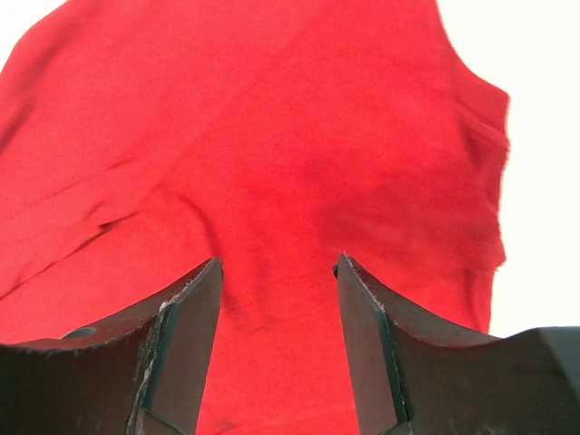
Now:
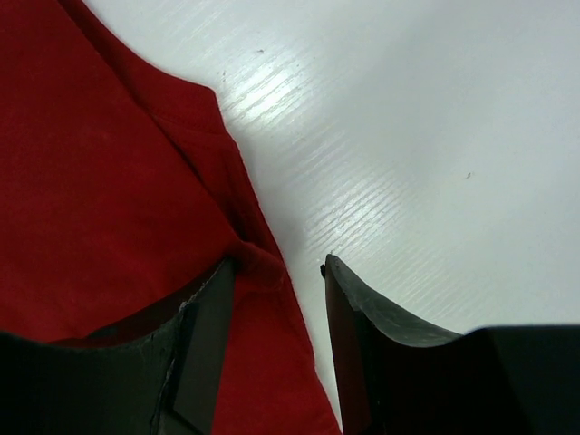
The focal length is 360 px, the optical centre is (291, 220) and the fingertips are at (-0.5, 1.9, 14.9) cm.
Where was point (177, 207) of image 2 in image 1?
[444, 177]
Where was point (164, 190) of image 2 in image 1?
[440, 162]
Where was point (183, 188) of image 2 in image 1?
[455, 165]
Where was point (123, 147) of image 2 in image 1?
[426, 120]
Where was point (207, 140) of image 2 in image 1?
[492, 135]
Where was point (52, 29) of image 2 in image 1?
[416, 22]
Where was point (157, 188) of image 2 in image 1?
[436, 158]
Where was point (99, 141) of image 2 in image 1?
[410, 111]
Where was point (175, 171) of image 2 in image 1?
[454, 150]
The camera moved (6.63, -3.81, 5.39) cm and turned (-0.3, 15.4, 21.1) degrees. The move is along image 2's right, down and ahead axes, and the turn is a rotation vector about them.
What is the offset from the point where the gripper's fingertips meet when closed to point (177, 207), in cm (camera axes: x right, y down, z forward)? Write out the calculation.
Match in image 1: (444, 177)
Lens distortion: small
With the camera's turn undone = (444, 177) rotated by (0.3, -15.4, -21.1) degrees = (318, 146)
Parallax in x = 318 − 177 = 141 px
Pixels from centre = 318 − 291 = 27 px
Depth = (focal length × move right − pixels from centre × move ahead) ÷ parallax = (360 × 6.63 − 27 × 5.39) ÷ 141 = (2386.8 − 145.53) ÷ 141 = 2241.27 ÷ 141 = 15.9 cm
Right of the camera = (x − centre x) × depth ÷ focal length = (177 − 291) × 15.9 ÷ 360 = -5.0 cm
Down from the camera = (y − centre y) × depth ÷ focal length = (207 − 220) × 15.9 ÷ 360 = -0.6 cm
Offset = (right, down, depth) − fingertips = (-5.0, -0.6, 15.9) − (-0.5, 1.9, 14.9) = (-4.5, -2.5, 1.0) cm
Between the fingers? no
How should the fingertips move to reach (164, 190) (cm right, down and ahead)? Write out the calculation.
Match in image 1: (440, 162)
Lens distortion: small
With the camera's turn undone = (440, 162) rotated by (0.3, -15.4, -21.1) degrees = (309, 134)
Parallax in x = 309 − 164 = 145 px
Pixels from centre = 309 − 291 = 18 px
Depth = (focal length × move right − pixels from centre × move ahead) ÷ parallax = (360 × 6.63 − 18 × 5.39) ÷ 145 = (2386.8 − 97.02) ÷ 145 = 2289.78 ÷ 145 = 15.8 cm
Right of the camera = (x − centre x) × depth ÷ focal length = (164 − 291) × 15.8 ÷ 360 = -5.6 cm
Down from the camera = (y − centre y) × depth ÷ focal length = (190 − 220) × 15.8 ÷ 360 = -1.3 cm
Offset = (right, down, depth) − fingertips = (-5.6, -1.3, 15.8) − (-0.5, 1.9, 14.9) = (-5.1, -3.2, 0.9) cm
Between the fingers? no
